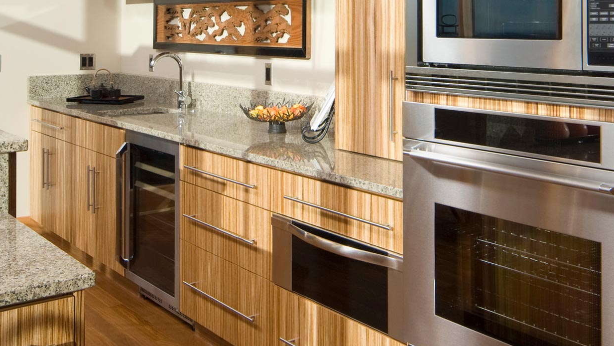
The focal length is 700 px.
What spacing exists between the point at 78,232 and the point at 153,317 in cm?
102

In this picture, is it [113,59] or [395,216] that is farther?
[113,59]

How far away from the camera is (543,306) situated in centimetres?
164

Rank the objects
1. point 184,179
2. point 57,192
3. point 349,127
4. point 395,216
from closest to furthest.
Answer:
point 395,216 → point 349,127 → point 184,179 → point 57,192

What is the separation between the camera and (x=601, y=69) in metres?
1.48

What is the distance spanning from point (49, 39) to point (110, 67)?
0.44 m

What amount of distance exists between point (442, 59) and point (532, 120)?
0.34 m

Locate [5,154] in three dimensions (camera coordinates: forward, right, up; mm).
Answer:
(1741, -744, 45)

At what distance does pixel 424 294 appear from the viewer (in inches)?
76.2

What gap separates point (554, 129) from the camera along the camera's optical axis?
5.17ft

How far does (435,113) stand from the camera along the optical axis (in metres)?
1.87

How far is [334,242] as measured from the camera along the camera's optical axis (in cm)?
222

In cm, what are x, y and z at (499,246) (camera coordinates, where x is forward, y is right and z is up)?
(172, 48, -18)

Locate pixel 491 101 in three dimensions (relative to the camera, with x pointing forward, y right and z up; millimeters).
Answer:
(1745, 464, 179)

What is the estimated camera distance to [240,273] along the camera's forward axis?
8.78ft

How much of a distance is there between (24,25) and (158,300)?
231 centimetres

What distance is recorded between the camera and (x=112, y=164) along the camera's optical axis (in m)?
3.58

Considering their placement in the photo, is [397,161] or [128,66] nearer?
[397,161]

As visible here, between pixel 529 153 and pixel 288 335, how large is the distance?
119cm

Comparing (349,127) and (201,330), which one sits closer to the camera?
(349,127)

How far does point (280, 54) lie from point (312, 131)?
2.32 feet

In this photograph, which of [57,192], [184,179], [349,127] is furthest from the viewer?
[57,192]

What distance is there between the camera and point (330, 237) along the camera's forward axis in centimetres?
224
